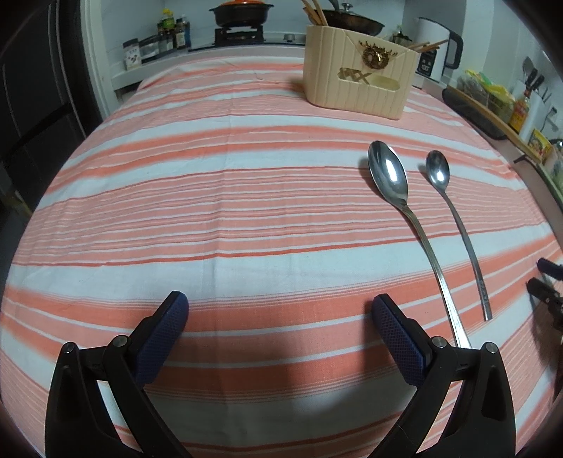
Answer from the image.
* **true distance pixel column 360, row 273 to the small spoon at column 461, row 225 (centimetres):** 12.8
* **true distance the table at column 217, row 196 to the large spoon at column 415, row 224 (centimetres):** 15.4
* **true distance pixel column 292, row 220 to pixel column 265, row 370 (centimetres):** 9.4
* **true distance pixel column 225, row 301 to pixel column 253, row 68 (centimetres):** 53.8
* **true distance pixel column 109, row 309 to pixel column 406, row 114 (centimetres):** 46.9
* **distance from camera to the small spoon at column 461, row 225 (centimetres):** 15.1
* **pixel column 225, row 301-the table at column 217, row 196 closer to camera:** pixel column 225, row 301
* **lens-to-large spoon at column 415, row 224 distance (centimetres):** 14.6
